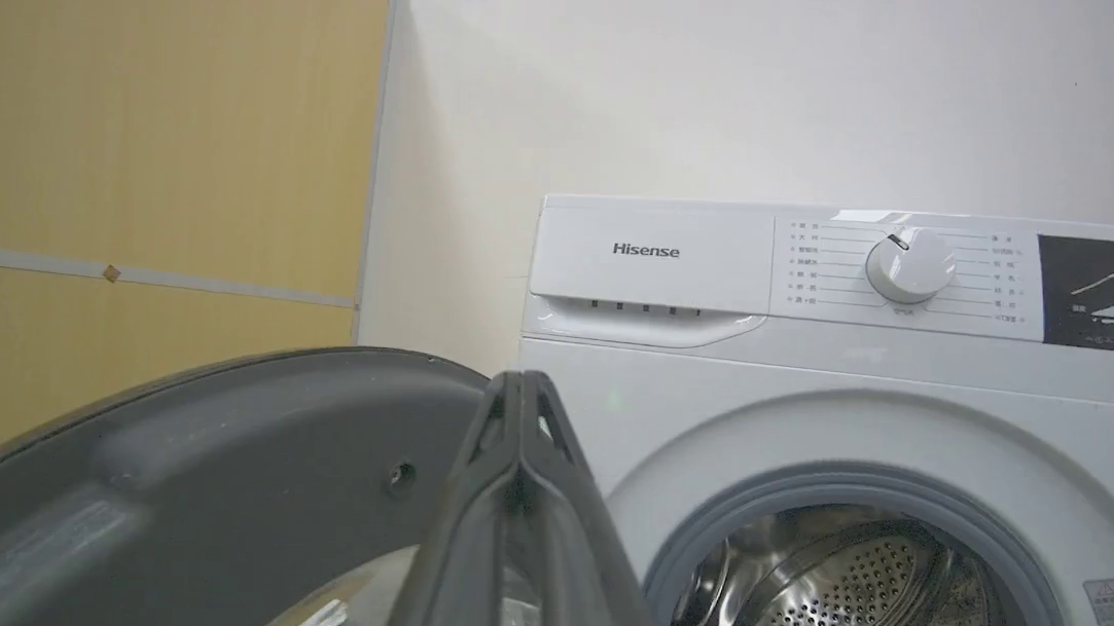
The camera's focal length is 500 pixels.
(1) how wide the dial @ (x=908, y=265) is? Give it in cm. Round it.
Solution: 6 centimetres
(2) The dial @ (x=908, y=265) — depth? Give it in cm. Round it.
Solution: 37 centimetres
